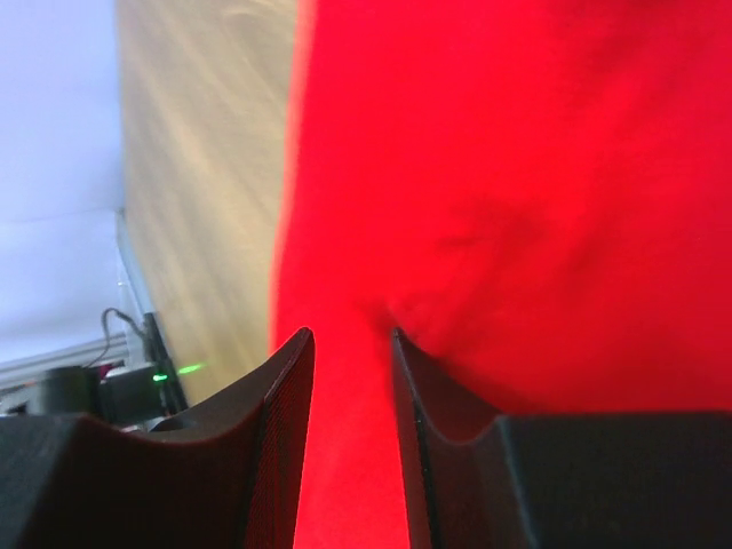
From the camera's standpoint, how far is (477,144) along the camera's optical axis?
0.353 feet

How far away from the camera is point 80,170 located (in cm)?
59.6

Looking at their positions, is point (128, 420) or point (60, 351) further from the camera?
point (60, 351)

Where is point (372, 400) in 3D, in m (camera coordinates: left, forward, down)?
(-0.001, 0.157, 0.043)

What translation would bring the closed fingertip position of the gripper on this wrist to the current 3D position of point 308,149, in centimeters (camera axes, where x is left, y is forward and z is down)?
(1.7, 1.9, -6.7)

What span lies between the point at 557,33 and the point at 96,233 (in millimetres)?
746

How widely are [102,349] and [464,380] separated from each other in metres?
0.86

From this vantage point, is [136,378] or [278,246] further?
[136,378]

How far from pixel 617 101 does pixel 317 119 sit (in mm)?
104

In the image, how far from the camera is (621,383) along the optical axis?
3.51 inches

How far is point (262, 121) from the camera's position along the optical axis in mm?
216

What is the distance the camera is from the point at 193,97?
30.1 cm

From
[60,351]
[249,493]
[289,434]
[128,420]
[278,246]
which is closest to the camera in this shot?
[249,493]

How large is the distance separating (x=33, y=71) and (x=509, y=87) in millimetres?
590

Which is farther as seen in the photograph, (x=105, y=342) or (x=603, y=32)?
(x=105, y=342)

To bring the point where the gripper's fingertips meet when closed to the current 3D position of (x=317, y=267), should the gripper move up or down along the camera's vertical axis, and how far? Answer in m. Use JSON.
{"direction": "up", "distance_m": 0.023}

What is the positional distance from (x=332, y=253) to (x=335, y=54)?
0.218 ft

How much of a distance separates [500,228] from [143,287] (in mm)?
651

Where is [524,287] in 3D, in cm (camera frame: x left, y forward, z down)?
(-3.6, 10.3, 0.2)

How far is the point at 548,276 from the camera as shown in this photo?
3.85 inches

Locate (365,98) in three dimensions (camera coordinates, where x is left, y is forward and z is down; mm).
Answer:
(1, 138, -55)

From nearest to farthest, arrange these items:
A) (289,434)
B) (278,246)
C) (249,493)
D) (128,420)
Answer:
(249,493) → (289,434) → (278,246) → (128,420)

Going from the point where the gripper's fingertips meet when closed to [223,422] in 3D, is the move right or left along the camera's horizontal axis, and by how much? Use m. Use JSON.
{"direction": "left", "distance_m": 0.018}

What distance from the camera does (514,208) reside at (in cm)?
10.2

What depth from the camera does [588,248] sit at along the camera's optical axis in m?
0.09

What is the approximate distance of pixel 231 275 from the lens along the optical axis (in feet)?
0.98

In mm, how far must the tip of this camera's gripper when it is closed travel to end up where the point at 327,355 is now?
29
